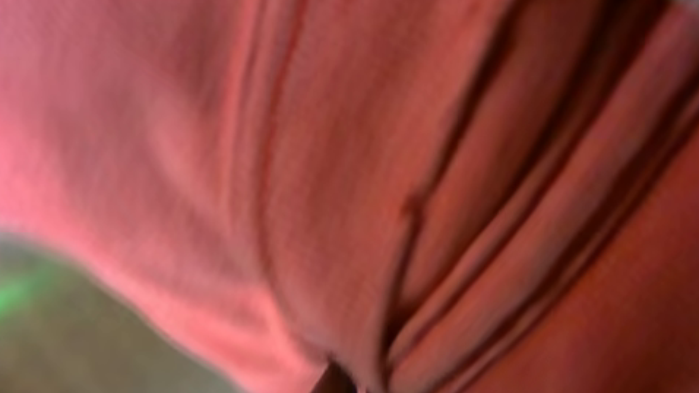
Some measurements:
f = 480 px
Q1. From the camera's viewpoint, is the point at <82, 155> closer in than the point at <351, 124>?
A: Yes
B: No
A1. B

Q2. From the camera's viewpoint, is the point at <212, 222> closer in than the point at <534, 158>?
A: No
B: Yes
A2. A

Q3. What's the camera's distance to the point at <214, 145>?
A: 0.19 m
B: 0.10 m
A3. B

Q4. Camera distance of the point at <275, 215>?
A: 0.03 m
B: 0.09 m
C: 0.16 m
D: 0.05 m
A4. B

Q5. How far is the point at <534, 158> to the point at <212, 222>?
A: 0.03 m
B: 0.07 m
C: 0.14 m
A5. B

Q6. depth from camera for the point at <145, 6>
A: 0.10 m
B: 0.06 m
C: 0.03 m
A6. A

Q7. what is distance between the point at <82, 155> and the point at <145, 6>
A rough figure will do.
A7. 0.04 m

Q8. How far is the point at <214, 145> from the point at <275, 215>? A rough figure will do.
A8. 0.02 m

